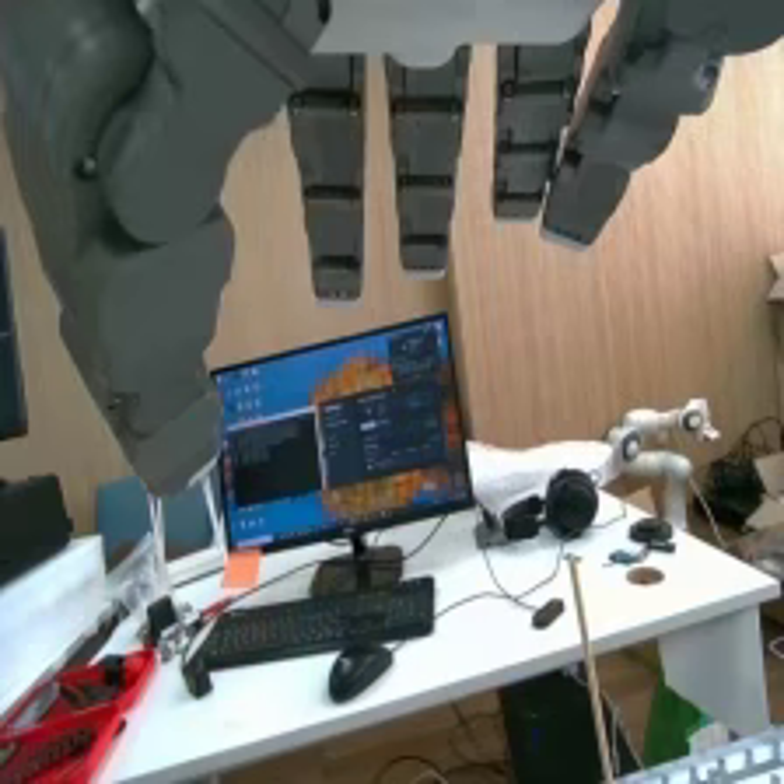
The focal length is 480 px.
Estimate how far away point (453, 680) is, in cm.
67.2
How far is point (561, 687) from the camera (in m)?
1.033
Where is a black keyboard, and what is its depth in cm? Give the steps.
Location: (407, 610)
Edges: (205, 645), (433, 605)
Size in the image = √((433 − 205)² + (645 − 605)²) = 231 px
True size ≈ 41.8 cm
Depth = focal length × true size / size in the image = 480 × 41.8 / 231 = 86.9 cm
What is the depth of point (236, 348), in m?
2.619
